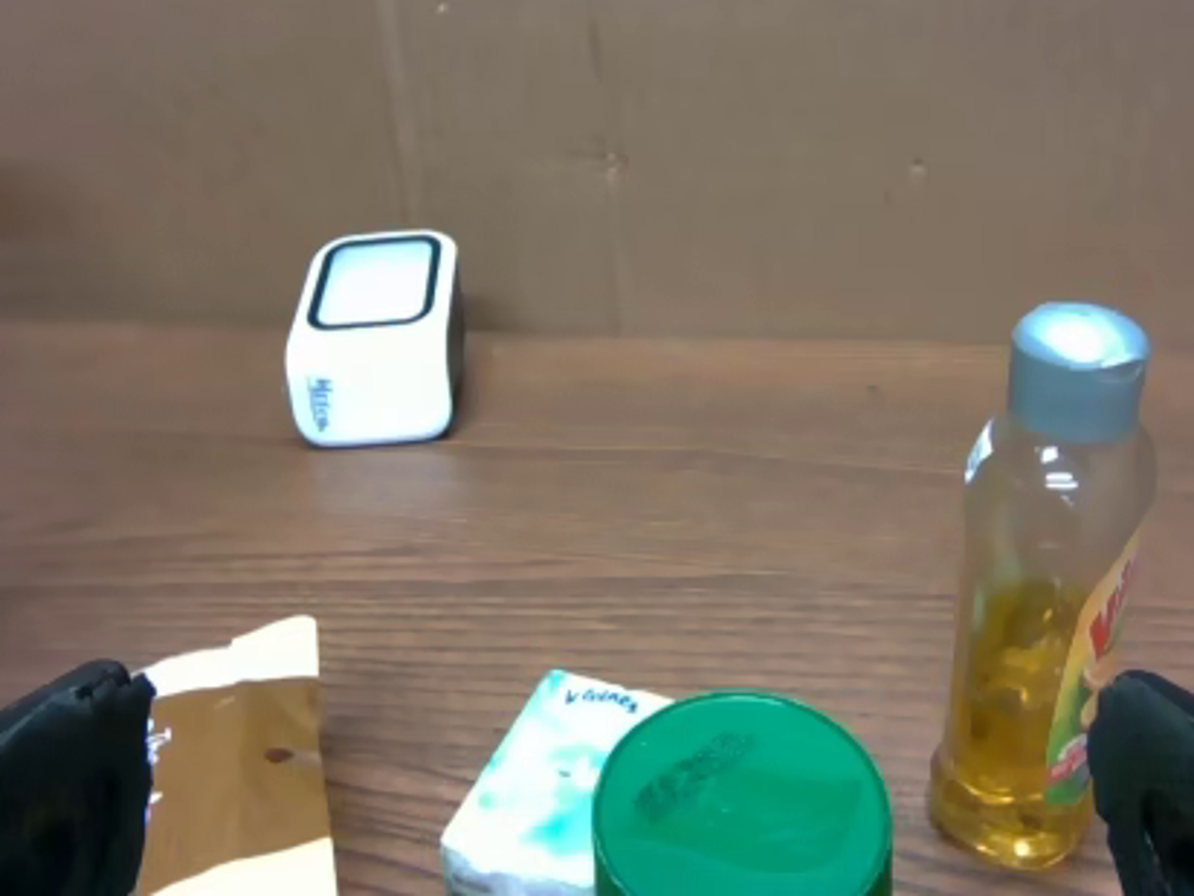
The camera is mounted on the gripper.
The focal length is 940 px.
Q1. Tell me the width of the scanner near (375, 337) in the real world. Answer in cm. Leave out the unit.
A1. 9.5

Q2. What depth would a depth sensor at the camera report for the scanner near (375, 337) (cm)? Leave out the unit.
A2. 51.7

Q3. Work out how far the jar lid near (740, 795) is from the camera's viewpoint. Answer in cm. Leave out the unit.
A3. 20.8

